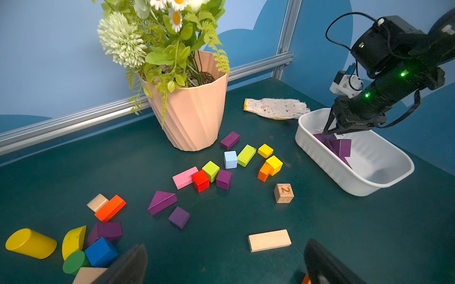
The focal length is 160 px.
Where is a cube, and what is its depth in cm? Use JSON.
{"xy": [224, 179], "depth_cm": 34.7}
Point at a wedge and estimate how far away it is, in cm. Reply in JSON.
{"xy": [161, 201], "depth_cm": 31.4}
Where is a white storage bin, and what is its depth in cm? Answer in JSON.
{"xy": [354, 189], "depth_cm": 34.7}
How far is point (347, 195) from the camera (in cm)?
36.9
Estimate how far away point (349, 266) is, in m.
0.281
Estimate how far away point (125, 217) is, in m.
0.317
